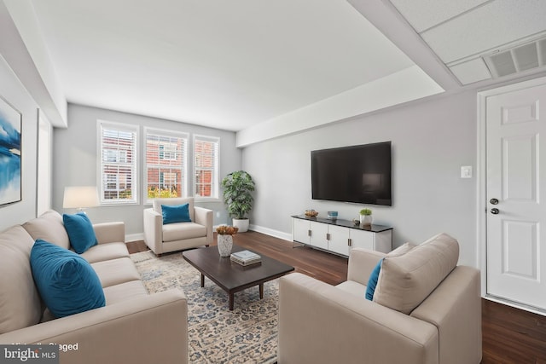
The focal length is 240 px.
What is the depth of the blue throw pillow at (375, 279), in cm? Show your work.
Opposite edges: (380, 259), (369, 300)
True size ≈ 23.4 cm
Apparent size = √((380 − 369)² + (300 − 259)²) = 42 px
Depth = focal length × true size ÷ apparent size = 240 × 23.4 ÷ 42 = 133.7 cm
